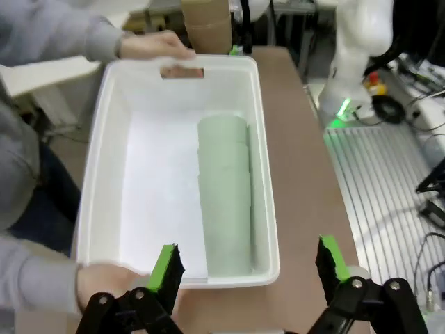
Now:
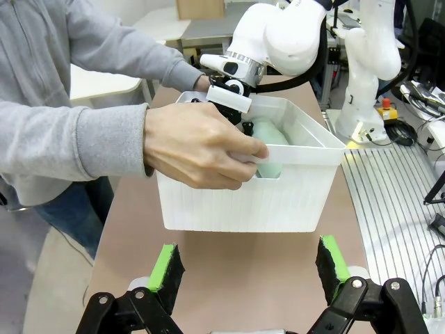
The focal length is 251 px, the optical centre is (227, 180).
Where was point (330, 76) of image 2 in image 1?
[307, 43]
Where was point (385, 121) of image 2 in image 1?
[372, 97]
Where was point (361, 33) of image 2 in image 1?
[352, 3]
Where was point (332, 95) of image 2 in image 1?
[309, 63]
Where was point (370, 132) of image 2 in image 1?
[357, 109]
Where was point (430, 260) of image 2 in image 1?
[421, 250]
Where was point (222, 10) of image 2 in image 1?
out of view
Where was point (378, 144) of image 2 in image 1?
[365, 123]
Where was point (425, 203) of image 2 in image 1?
[417, 192]
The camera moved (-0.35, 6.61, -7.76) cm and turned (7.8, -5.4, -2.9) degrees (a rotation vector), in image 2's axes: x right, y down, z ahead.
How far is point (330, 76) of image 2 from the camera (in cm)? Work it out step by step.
In image 1: (307, 43)
Lens distortion: too large to triangulate
Estimated depth ≈ 189.5 cm
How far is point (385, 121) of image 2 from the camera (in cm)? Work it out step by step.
In image 1: (372, 97)
Lens distortion: too large to triangulate
Estimated depth ≈ 89.9 cm
